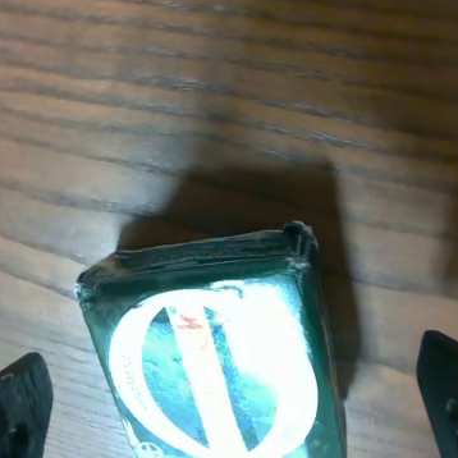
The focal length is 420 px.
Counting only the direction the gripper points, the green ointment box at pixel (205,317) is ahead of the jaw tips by 8 mm.
